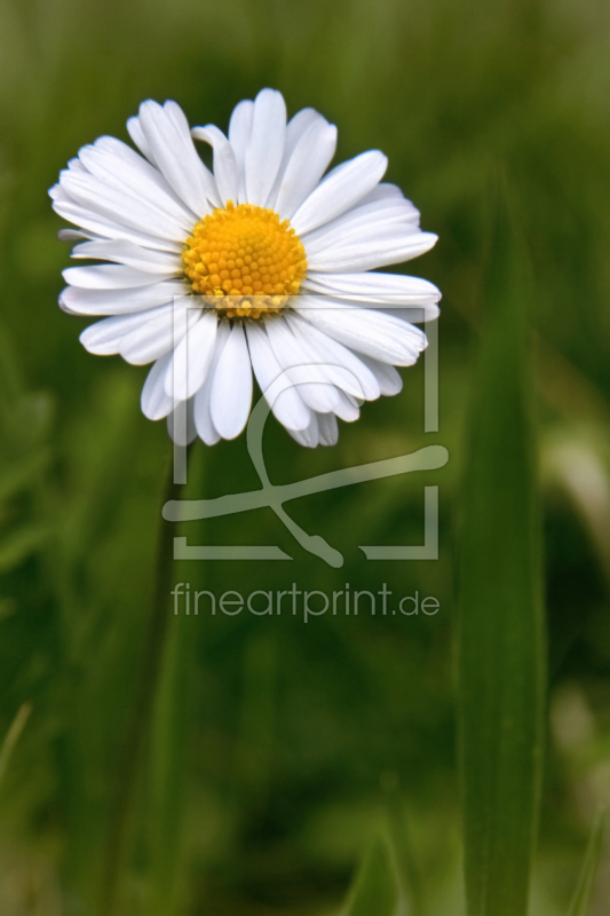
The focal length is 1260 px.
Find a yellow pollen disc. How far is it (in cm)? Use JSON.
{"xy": [245, 260], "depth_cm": 7.8}
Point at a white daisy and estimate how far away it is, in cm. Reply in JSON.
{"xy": [245, 268], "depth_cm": 7.8}
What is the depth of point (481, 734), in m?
0.083
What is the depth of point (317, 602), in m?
0.119
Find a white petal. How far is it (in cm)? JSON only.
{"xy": [374, 287], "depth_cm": 8.0}
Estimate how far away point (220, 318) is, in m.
0.078
